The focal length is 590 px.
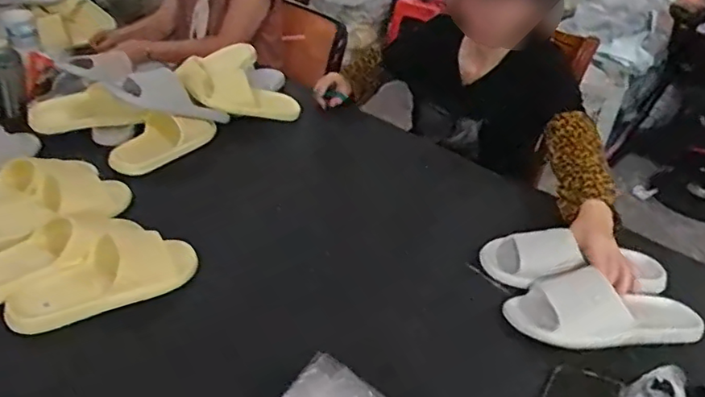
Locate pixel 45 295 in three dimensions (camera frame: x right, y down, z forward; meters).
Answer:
(-0.400, 0.127, 0.757)

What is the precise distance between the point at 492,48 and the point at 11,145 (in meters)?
1.031

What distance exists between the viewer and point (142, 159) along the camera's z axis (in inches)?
41.69

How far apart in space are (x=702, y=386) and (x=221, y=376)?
634 millimetres

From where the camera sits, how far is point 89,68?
45.65 inches

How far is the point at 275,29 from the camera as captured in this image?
6.887 ft

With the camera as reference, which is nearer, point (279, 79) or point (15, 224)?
point (15, 224)

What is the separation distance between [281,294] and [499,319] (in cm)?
30.7

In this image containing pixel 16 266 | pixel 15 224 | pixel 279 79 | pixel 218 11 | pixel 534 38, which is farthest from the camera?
pixel 218 11

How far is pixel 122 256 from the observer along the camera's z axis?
2.653 feet

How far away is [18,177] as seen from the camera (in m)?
0.966

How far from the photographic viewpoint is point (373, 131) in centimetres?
135.8

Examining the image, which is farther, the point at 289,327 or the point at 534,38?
the point at 534,38

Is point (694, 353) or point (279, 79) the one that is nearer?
point (694, 353)

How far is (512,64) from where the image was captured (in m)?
1.331

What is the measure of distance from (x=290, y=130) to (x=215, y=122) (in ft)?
0.618

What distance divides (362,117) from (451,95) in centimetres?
22.5

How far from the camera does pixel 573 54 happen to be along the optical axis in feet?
5.293

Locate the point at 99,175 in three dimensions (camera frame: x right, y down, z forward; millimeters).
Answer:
(-446, -41, 1023)

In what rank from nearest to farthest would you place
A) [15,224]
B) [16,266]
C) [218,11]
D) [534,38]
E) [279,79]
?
1. [16,266]
2. [15,224]
3. [534,38]
4. [279,79]
5. [218,11]

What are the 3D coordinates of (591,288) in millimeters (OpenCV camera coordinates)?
(323, 122, 819)

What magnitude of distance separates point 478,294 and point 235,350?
35.4 centimetres

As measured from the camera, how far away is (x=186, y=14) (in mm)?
2026
